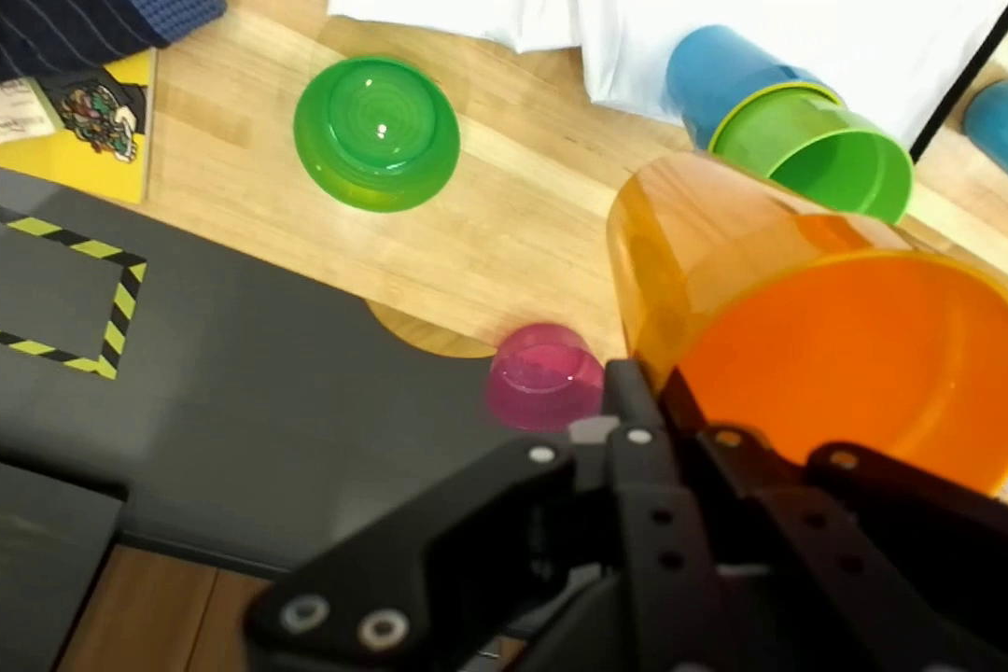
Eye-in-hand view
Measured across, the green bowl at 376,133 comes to 11.8 centimeters.
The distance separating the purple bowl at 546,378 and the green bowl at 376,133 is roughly 29.6 centimeters.
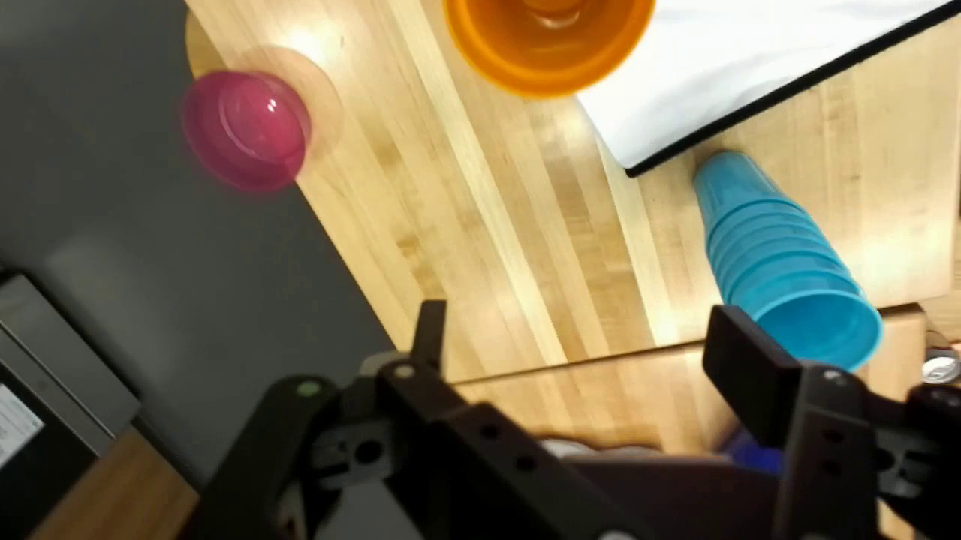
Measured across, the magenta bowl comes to 11.4 centimeters.
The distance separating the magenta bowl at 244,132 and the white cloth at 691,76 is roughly 41.9 centimeters.
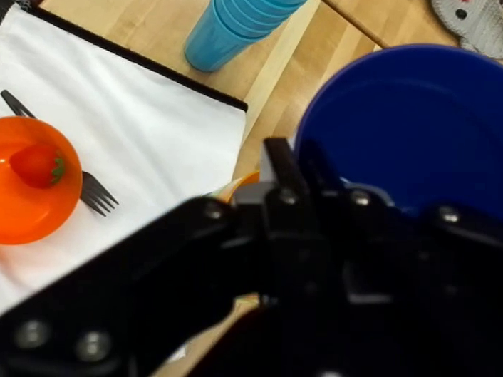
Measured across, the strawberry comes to 4.2 centimeters.
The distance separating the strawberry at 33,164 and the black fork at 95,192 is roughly 7.6 centimeters.
